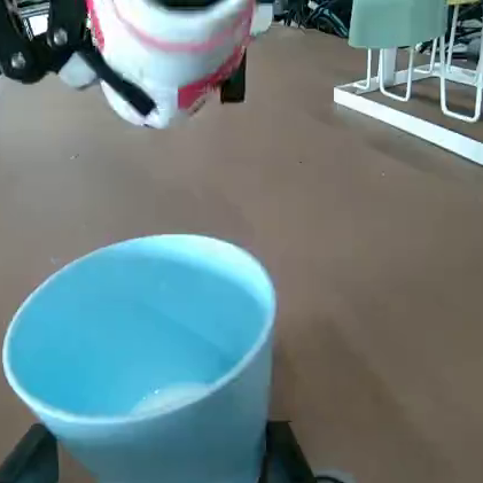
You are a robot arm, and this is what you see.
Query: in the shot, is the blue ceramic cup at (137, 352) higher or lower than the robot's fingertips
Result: higher
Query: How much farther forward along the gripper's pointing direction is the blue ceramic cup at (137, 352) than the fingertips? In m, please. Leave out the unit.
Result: 0.017
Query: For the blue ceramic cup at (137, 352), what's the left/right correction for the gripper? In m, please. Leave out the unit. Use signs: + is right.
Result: -0.011
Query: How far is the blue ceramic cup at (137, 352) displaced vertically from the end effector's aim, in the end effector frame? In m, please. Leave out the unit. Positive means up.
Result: 0.024
